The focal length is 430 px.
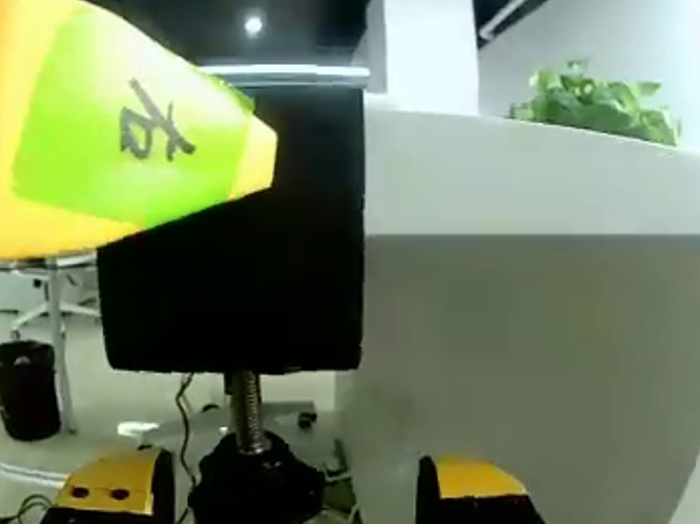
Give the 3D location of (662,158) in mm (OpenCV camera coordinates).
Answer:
(86, -27, 91)

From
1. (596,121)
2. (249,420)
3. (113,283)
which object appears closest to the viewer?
(113,283)

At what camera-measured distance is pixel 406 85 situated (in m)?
2.94

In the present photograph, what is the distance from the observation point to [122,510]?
0.225ft

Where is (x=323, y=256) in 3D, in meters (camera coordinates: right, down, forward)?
(-0.005, -0.001, 0.074)

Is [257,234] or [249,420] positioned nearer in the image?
[257,234]

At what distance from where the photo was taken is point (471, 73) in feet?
9.89

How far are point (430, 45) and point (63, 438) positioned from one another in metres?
3.31

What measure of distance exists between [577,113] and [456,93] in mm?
2526

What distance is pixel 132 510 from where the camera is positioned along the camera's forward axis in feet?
0.23

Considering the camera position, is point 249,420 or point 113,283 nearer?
point 113,283

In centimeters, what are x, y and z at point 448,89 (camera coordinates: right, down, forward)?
(77.4, -129.4, 299.9)

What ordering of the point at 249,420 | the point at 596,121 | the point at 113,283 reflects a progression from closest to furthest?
the point at 113,283 < the point at 249,420 < the point at 596,121

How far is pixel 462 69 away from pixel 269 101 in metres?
3.40

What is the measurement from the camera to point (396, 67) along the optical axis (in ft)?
9.57

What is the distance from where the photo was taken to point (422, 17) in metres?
2.90

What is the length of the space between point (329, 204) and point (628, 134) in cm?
81.2

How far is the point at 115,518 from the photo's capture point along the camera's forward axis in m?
0.07

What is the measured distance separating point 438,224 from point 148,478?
8.4 cm

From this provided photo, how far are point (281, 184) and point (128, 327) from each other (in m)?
0.04

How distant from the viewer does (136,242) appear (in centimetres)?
6.9

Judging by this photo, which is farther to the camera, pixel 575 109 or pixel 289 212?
pixel 575 109

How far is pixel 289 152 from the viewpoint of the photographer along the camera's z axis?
0.229 feet
